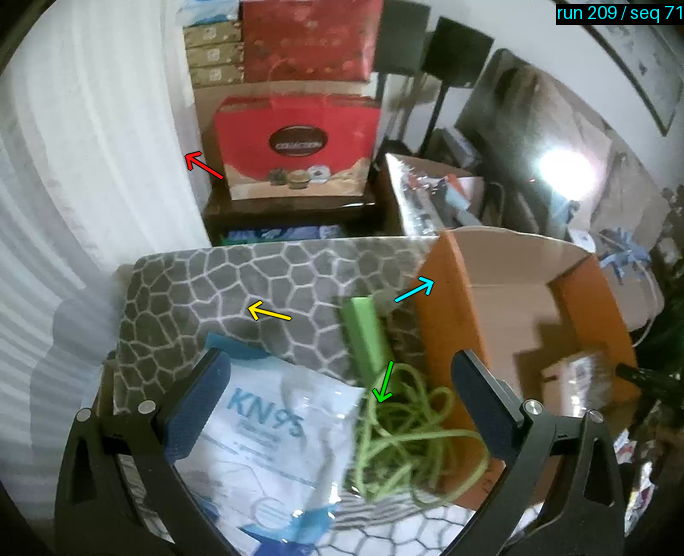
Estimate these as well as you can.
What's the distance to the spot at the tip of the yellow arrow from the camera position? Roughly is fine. 259 mm
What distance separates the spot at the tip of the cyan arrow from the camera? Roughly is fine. 243 mm
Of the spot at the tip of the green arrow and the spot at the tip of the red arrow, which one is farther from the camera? the spot at the tip of the red arrow
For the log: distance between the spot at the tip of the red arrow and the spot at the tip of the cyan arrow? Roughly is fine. 559 mm
